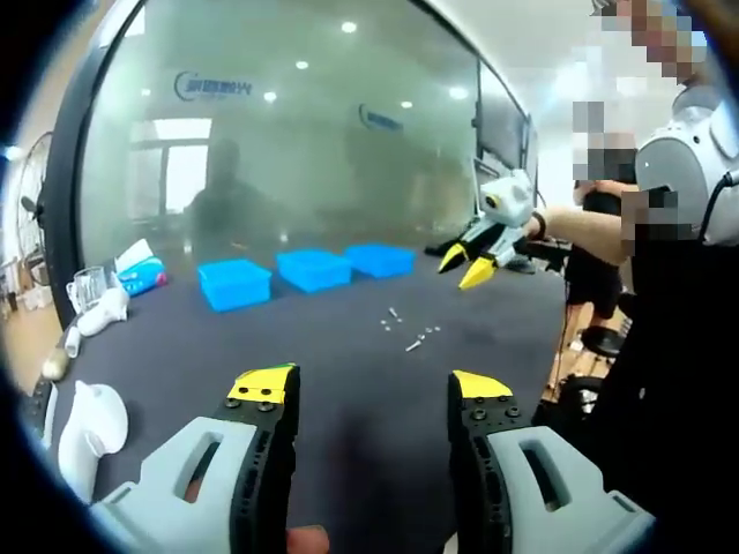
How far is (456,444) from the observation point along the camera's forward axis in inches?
2.70

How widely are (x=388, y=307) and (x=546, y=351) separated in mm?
271

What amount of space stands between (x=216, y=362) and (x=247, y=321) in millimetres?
113

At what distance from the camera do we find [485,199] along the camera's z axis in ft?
1.135

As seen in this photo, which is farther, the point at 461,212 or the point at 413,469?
the point at 461,212

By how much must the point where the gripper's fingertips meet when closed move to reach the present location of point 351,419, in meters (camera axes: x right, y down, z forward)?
(-0.019, 0.075, 0.052)

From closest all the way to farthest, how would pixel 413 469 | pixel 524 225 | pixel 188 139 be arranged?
pixel 413 469 → pixel 524 225 → pixel 188 139

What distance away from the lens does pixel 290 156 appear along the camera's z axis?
2.116 ft

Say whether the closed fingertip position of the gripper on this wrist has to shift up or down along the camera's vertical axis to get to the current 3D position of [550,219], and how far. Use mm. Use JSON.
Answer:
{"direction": "up", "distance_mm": 137}

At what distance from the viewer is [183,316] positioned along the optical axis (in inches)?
12.12

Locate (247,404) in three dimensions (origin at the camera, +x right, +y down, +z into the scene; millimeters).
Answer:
(-46, 48, 68)

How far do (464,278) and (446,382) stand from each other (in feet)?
0.532

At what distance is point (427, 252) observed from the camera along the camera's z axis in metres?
0.937

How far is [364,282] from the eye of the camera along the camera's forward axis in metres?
0.558

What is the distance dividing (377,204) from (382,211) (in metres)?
0.040

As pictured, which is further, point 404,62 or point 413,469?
point 404,62

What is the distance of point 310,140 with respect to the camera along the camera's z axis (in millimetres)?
671

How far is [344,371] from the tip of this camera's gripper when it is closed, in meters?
0.136

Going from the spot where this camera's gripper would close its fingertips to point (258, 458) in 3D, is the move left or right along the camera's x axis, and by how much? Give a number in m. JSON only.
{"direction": "left", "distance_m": 0.029}

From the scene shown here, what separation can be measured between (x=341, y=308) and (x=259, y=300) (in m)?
0.149

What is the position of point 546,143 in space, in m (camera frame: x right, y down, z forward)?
(1.790, -1.326, 1.860)

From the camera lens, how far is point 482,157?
2.911 ft

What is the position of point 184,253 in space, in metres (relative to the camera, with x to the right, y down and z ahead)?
(-0.511, -0.043, 0.500)

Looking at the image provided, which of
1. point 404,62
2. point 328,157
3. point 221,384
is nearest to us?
point 221,384

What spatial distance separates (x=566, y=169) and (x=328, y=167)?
2523 millimetres

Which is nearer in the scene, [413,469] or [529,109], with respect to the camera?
[413,469]

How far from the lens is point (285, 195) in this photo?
0.669 metres
